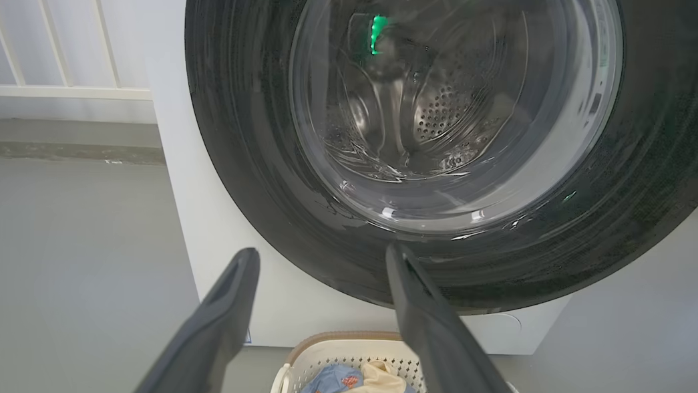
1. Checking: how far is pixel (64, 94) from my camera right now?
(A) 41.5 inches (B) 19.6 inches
(A) 41.5 inches
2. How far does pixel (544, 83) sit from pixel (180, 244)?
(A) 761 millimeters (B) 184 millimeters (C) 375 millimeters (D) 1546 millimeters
(A) 761 millimeters
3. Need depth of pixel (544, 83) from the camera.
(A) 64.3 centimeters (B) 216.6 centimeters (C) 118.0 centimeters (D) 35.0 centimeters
(D) 35.0 centimeters
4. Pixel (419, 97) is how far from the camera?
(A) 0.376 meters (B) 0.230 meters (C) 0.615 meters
(A) 0.376 meters
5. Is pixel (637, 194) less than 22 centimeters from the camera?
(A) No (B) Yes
(A) No
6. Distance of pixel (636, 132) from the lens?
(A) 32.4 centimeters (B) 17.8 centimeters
(A) 32.4 centimeters
